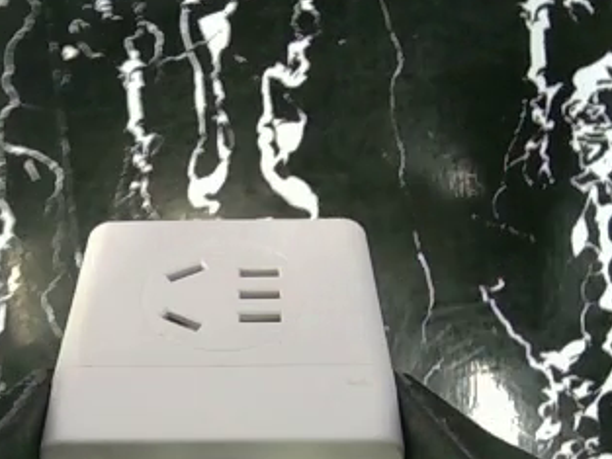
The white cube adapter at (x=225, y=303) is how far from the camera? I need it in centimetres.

14.1 cm

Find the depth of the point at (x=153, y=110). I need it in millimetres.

384 mm

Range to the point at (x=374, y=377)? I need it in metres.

0.128 m

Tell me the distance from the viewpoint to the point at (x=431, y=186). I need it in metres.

0.358 m

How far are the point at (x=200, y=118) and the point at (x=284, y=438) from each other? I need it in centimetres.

28.1 cm

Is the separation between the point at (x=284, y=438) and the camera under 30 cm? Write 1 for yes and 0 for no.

1

